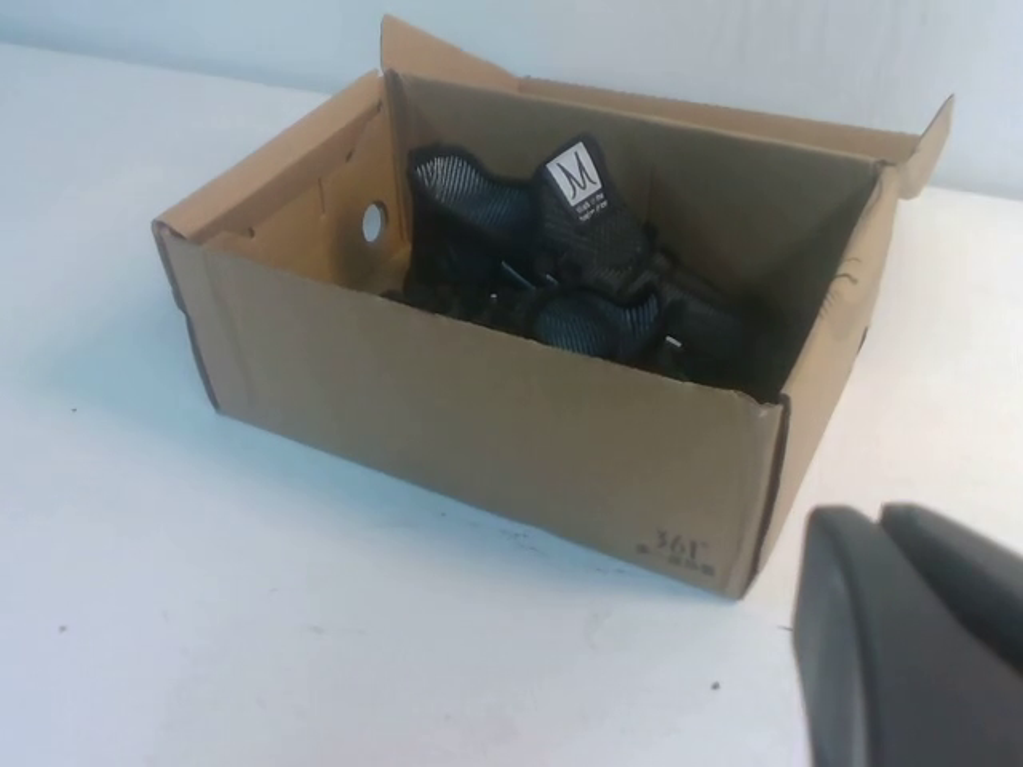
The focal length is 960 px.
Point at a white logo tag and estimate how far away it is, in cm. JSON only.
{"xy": [573, 171], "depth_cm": 52.9}
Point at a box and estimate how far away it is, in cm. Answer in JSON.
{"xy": [668, 475], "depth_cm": 41.4}
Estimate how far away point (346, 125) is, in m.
0.58
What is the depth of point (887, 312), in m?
0.62
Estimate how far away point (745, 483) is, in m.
0.40
